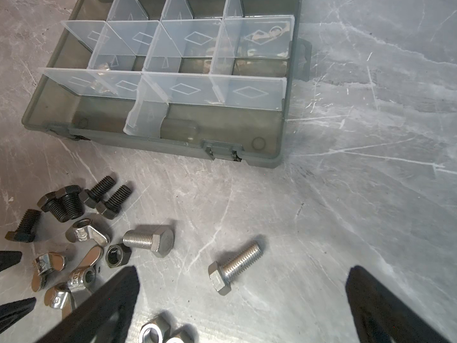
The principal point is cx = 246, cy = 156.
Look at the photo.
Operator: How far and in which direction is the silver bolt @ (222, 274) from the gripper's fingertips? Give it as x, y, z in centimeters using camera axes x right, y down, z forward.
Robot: -1.6, 4.8, 9.4
